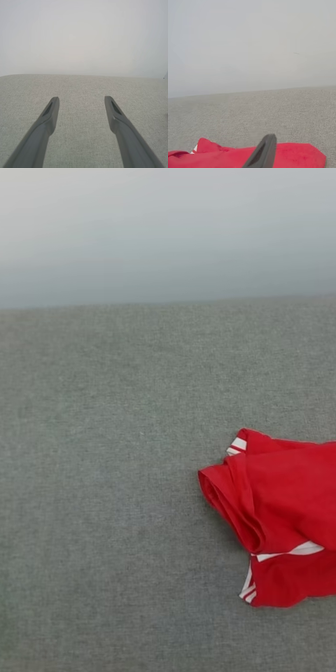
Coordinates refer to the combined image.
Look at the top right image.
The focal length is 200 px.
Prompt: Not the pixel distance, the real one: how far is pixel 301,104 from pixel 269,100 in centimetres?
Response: 7.5

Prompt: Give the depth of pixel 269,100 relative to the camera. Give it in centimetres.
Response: 41.0

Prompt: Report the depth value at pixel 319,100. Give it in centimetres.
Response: 35.5

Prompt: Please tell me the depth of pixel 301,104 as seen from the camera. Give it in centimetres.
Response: 35.8

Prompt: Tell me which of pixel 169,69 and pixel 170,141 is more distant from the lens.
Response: pixel 169,69

